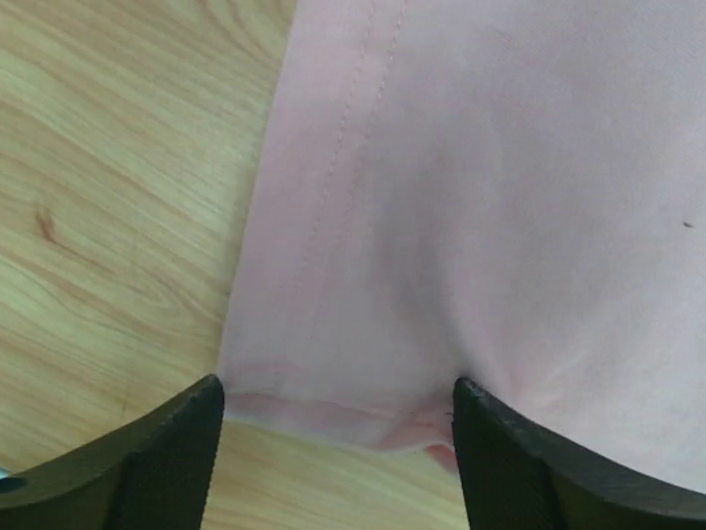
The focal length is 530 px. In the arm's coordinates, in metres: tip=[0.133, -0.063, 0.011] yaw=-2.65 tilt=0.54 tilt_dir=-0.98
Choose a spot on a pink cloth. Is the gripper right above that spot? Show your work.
Pink cloth: at (508, 197)
Spot straight below the gripper: (336, 388)
Offset right in the picture ≈ 0.044 m
Offset up in the picture ≈ 0.056 m
Picture right, in the arm's axes = (cos(yaw), sin(yaw)) = (cos(-2.65), sin(-2.65)) = (-0.882, -0.472)
Picture up, in the arm's axes = (-sin(yaw), cos(yaw)) = (0.472, -0.882)
Move = offset right · picture right + offset up · picture up = 0.044 · (-0.882, -0.472) + 0.056 · (0.472, -0.882) = (-0.012, -0.070) m
New position = tip + move = (0.133, -0.063) + (-0.012, -0.070) = (0.121, -0.133) m
Length of the move = √((-0.012)² + (-0.070)²) = 0.071 m
Lined up (within 0.02 m)? 0.071 ≥ 0.02, so no
